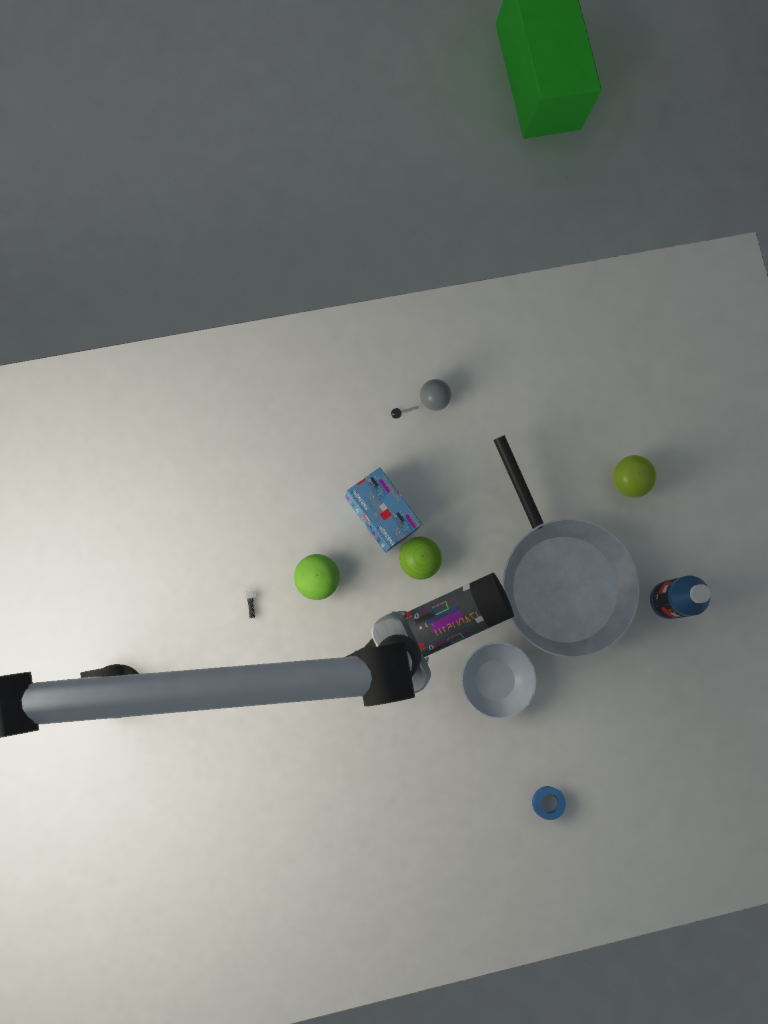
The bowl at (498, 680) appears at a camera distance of 1.87 m.
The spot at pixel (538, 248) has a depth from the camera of 2.77 m.
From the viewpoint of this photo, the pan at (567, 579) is 1.91 m away.
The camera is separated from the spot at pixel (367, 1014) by 2.46 m.
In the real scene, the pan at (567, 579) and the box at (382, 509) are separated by 0.36 m, point to point.
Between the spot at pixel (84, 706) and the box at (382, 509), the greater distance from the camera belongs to the box at (382, 509).
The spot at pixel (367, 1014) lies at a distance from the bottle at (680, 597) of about 1.31 m.
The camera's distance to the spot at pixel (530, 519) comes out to 1.88 m.
